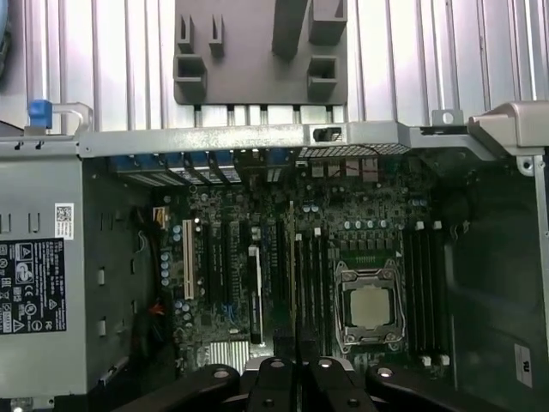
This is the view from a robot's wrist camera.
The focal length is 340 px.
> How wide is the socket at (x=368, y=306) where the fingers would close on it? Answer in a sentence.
I'd say 8 cm.
